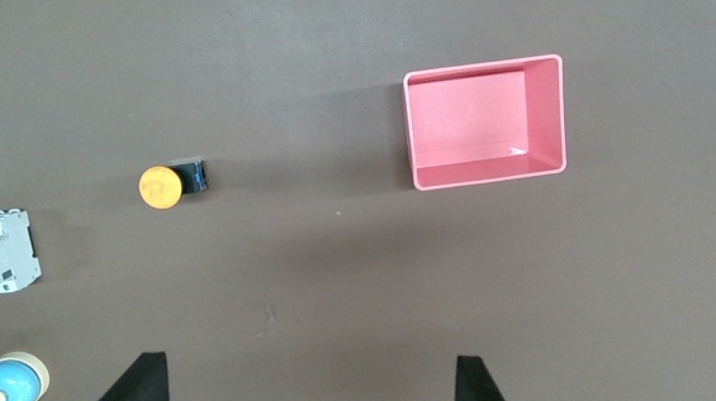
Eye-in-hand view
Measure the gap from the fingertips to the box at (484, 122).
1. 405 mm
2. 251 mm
1

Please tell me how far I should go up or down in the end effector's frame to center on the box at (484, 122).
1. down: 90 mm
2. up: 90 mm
2

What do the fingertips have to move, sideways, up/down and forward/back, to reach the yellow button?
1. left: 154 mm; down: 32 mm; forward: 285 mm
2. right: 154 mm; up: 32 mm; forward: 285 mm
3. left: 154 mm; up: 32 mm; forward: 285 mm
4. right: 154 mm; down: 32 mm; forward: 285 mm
3

